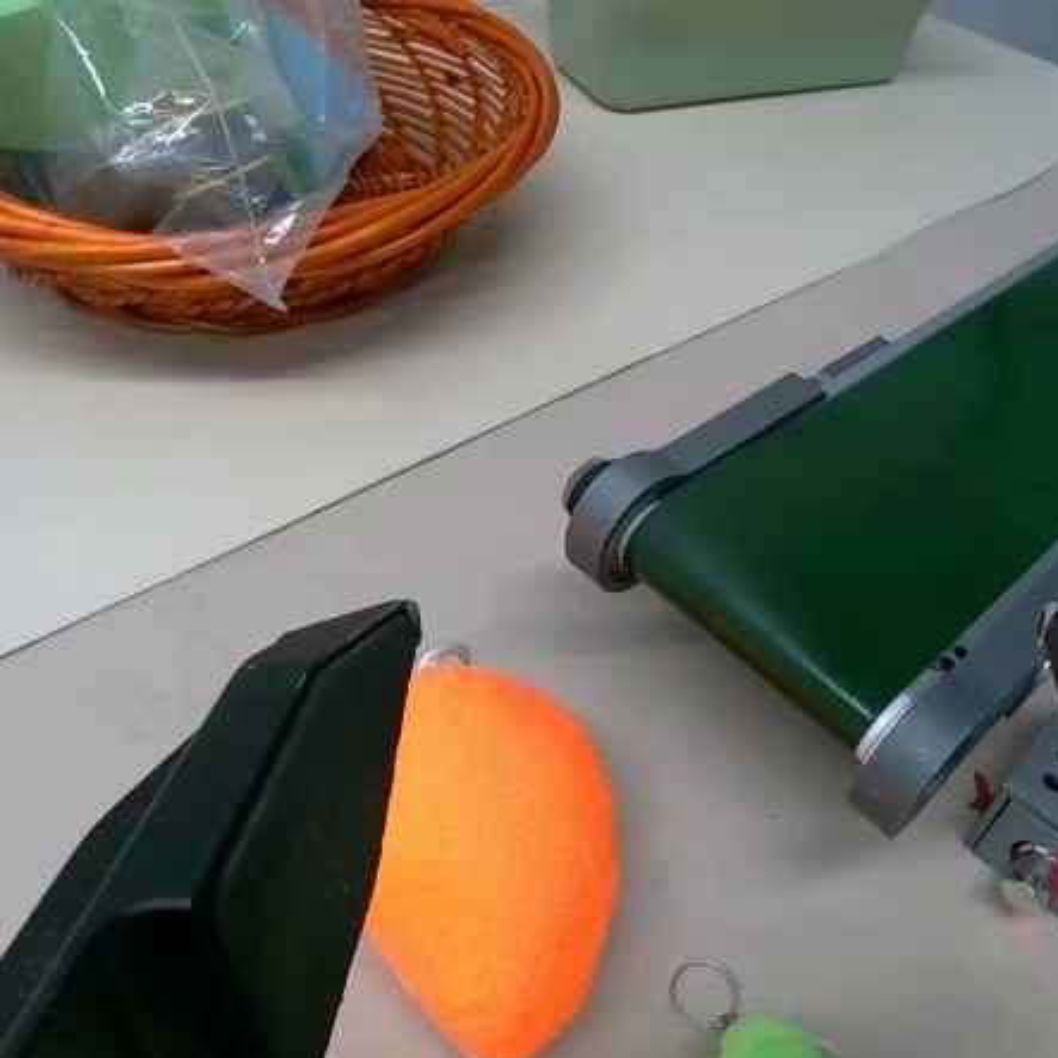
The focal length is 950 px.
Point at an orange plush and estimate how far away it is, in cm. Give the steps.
Pixel: (493, 908)
Opposite edges: (466, 1054), (532, 685)
Size in the image = √((532 − 466)² + (1054 − 685)²) = 375 px
True size ≈ 8.5 cm
Distance from the camera = focal length × true size / size in the image = 950 × 8.5 / 375 = 21.5 cm
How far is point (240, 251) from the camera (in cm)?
30.3
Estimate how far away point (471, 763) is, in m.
0.216
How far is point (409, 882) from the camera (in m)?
0.201
